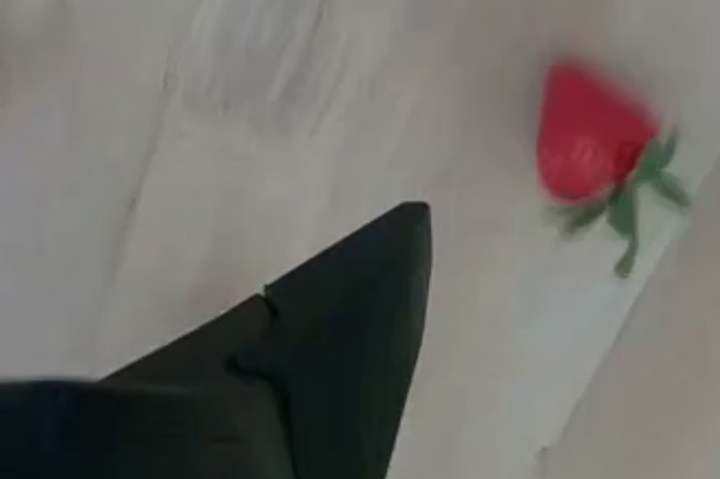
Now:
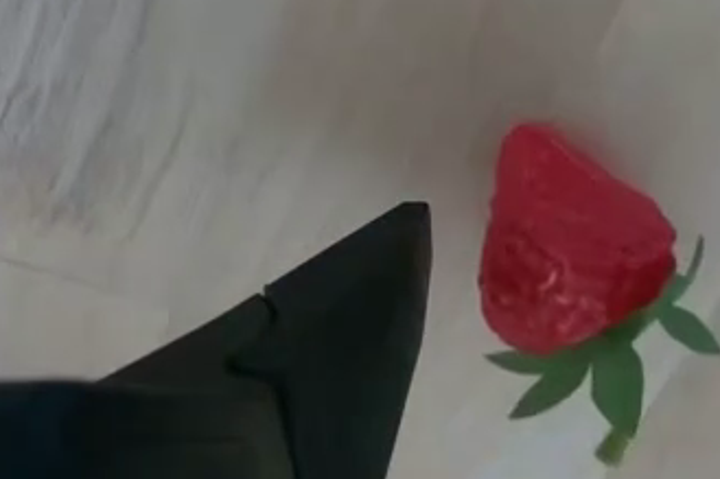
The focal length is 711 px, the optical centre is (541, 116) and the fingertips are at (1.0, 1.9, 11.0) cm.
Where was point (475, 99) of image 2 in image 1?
[534, 32]
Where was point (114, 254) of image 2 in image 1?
[301, 148]
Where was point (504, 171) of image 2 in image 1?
[549, 91]
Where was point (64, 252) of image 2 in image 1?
[269, 147]
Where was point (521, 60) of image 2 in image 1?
[563, 7]
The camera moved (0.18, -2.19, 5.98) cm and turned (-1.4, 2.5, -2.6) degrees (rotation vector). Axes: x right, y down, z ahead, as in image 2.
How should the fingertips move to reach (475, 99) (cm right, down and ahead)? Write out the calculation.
Same point in image 1: (534, 32)
Lens distortion: small
Corrected for the turn = (534, 32) rotated by (1.4, -2.5, 2.6) degrees = (507, 13)
Parallax in y = 13 − 99 = -86 px
Pixels from centre = 13 − 116 = -103 px
Depth = (focal length × move down − pixels from centre × move ahead) ÷ parallax = (711 × (-2.19) − (-103) × 5.98) ÷ (-86) = (-1557.09 − (-615.94)) ÷ (-86) = -941.15 ÷ (-86) = 10.9 cm
Right of the camera = (x − centre x) × depth ÷ focal length = (475 − 541) × 10.9 ÷ 711 = -1.0 cm
Down from the camera = (y − centre y) × depth ÷ focal length = (99 − 116) × 10.9 ÷ 711 = -0.3 cm
Offset = (right, down, depth) − fingertips = (-1.0, -0.3, 10.9) − (1.0, 1.9, 11.0) = (-2.0, -2.2, -0.1) cm
Between the fingers? no
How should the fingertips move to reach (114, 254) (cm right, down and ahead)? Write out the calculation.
Same point in image 1: (301, 148)
Lens distortion: small
Corrected for the turn = (301, 148) rotated by (1.4, -2.5, 2.6) degrees = (265, 119)
Parallax in x = 265 − 114 = 151 px
Pixels from centre = 265 − 541 = -276 px
Depth = (focal length × move right − pixels from centre × move ahead) ÷ parallax = (711 × 0.18 − (-276) × 5.98) ÷ 151 = (127.98 − (-1650.48)) ÷ 151 = 1778.46 ÷ 151 = 11.8 cm
Right of the camera = (x − centre x) × depth ÷ focal length = (114 − 541) × 11.8 ÷ 711 = -7.1 cm
Down from the camera = (y − centre y) × depth ÷ focal length = (254 − 116) × 11.8 ÷ 711 = 2.3 cm
Offset = (right, down, depth) − fingertips = (-7.1, 2.3, 11.8) − (1.0, 1.9, 11.0) = (-8.1, 0.4, 0.8) cm
Between the fingers? no
